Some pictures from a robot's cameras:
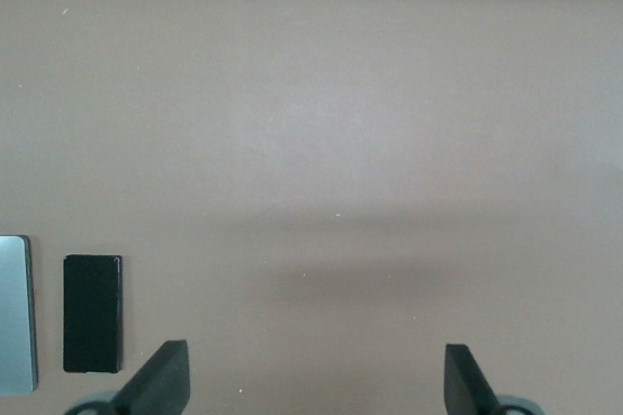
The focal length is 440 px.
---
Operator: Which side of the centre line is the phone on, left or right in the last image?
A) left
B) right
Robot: A)
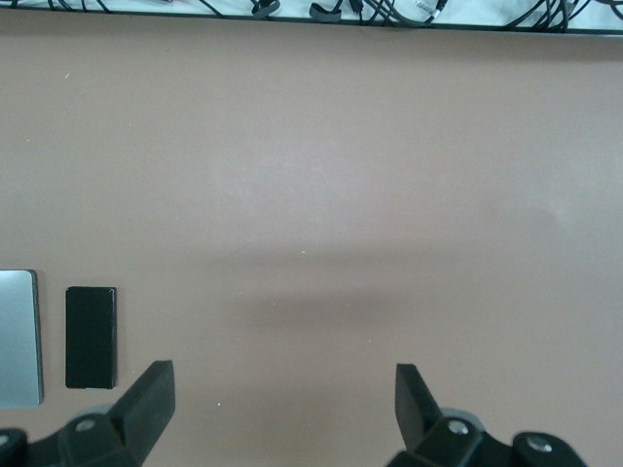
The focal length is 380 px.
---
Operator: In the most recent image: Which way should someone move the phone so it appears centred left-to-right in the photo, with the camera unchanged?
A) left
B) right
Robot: B)
